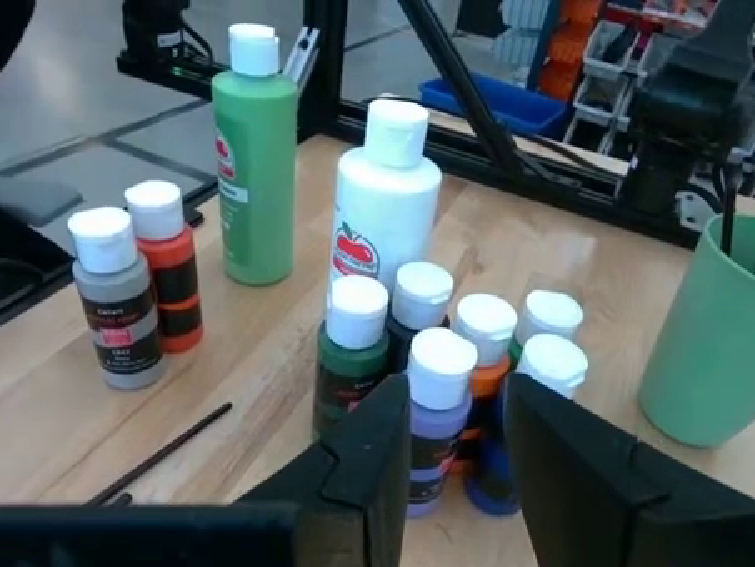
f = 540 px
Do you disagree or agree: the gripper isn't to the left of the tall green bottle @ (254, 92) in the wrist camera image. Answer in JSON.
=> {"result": "agree"}
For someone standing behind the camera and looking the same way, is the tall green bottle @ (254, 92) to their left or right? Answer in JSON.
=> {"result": "left"}
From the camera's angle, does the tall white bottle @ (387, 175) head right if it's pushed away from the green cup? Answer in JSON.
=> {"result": "no"}
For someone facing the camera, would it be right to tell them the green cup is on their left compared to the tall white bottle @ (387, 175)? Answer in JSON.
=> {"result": "yes"}
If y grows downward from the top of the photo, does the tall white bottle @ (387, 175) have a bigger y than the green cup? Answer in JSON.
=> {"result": "no"}
